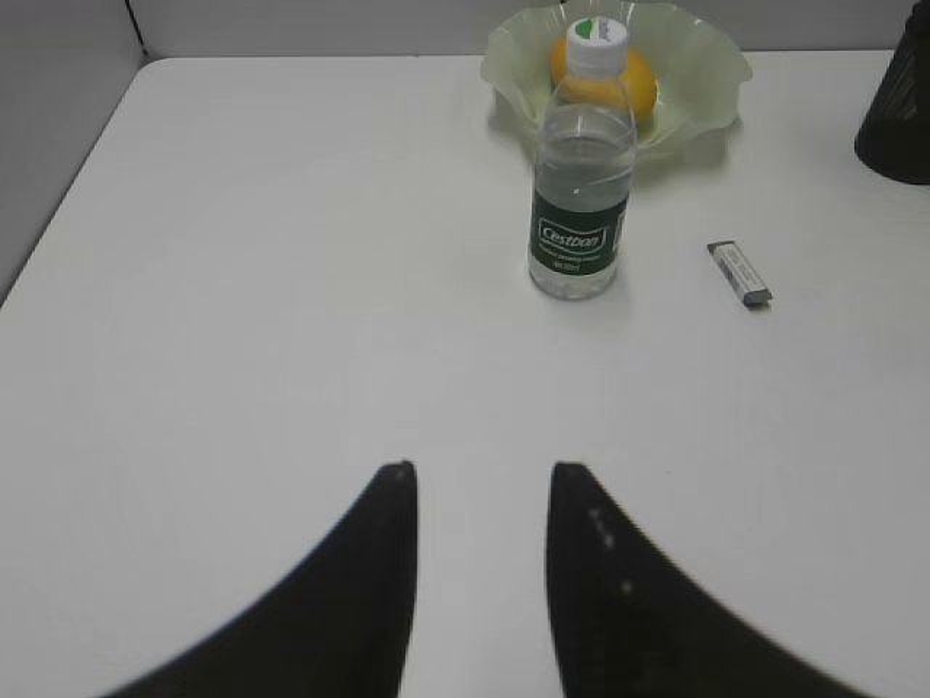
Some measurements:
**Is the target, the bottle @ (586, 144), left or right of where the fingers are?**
right

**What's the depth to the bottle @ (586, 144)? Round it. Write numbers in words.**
thirty-nine centimetres

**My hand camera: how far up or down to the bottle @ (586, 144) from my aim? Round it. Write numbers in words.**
up: three centimetres

